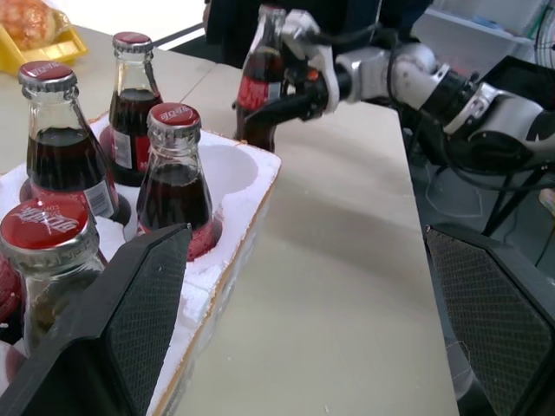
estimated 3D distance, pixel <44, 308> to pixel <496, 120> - 41.6 centimetres
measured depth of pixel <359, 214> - 43.8 centimetres
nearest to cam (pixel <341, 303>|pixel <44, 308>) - pixel <44, 308>
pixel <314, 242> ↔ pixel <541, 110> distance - 27.4 centimetres
